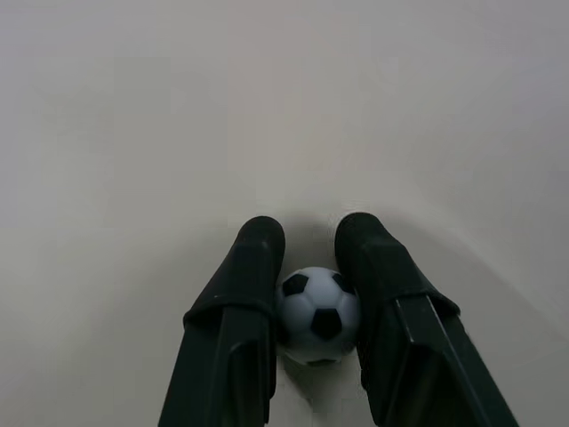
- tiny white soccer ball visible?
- Yes
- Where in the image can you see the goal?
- I'd need a view that shows the goal, and this one doesn't.
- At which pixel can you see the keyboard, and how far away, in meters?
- There isn't a keyboard in this view.
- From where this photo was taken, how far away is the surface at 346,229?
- About 0.086 metres.
